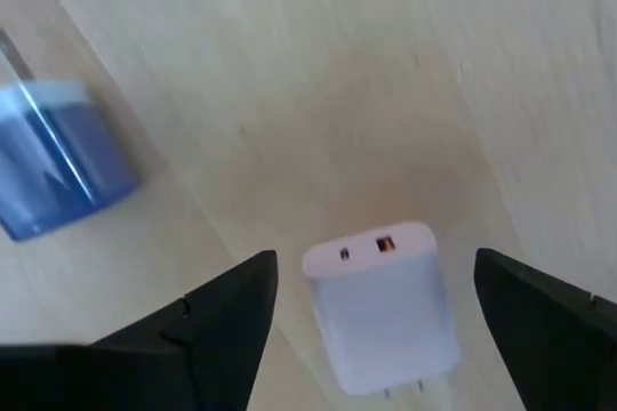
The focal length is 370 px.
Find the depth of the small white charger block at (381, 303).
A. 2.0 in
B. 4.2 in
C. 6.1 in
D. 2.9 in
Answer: B.
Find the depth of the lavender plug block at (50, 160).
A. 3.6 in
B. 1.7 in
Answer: A.
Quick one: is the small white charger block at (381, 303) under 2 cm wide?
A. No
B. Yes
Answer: A.
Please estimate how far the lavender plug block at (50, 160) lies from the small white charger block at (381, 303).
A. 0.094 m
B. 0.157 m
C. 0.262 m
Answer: A.
